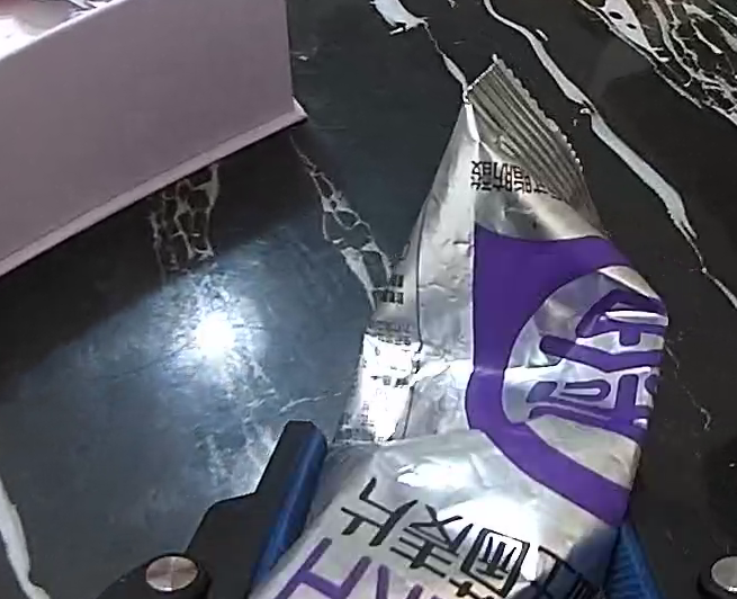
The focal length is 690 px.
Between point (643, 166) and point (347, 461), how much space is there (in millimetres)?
129

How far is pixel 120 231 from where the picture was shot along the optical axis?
17.0 centimetres

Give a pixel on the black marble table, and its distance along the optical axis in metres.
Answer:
(113, 380), 0.151 metres

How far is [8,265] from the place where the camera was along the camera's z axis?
16.2 cm

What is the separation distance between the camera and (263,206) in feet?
0.570

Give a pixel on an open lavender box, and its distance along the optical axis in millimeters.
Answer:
(0,222), 152 millimeters

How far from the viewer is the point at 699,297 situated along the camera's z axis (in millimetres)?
161

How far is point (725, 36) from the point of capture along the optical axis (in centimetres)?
21.3

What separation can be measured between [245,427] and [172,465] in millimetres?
18

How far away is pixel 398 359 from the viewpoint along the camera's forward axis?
12.2 centimetres

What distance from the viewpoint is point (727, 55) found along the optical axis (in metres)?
0.207

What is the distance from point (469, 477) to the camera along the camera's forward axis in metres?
0.091

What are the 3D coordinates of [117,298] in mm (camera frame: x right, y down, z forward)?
(-61, 0, 161)

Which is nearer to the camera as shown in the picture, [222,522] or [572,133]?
[222,522]

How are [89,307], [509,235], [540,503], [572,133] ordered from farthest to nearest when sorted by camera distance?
[572,133]
[89,307]
[509,235]
[540,503]

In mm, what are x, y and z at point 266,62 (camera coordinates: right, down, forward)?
(-26, -59, 164)

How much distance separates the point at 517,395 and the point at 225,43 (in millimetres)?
105

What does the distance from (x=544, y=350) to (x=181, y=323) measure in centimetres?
8.7

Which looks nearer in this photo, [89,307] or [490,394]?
[490,394]
